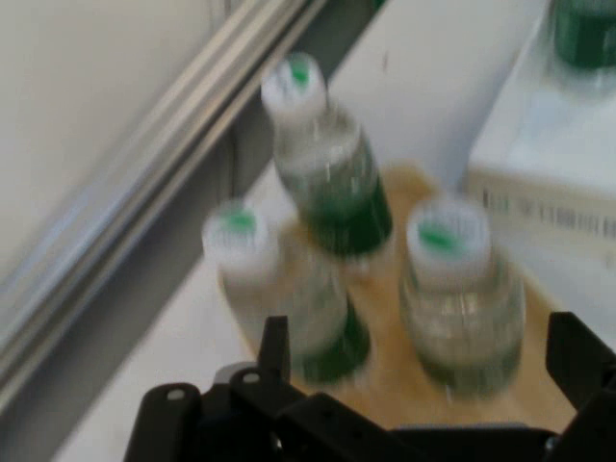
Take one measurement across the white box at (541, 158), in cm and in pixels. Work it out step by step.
True span ≈ 16.6 cm
Edge pixels: (541, 18), (541, 244)
Span in the image = 244 - 18 = 226 px
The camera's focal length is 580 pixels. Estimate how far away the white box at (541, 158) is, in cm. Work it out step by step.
Depth = focal length × true span / span in the image = 580 × 16.6 / 226 = 42.6 cm
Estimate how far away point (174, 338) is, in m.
0.461
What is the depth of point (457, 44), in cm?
54.2
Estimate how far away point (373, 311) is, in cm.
42.2
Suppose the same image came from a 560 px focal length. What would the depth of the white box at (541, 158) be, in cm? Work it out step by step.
Depth = focal length × true span / span in the image = 560 × 16.6 / 226 = 41.1 cm
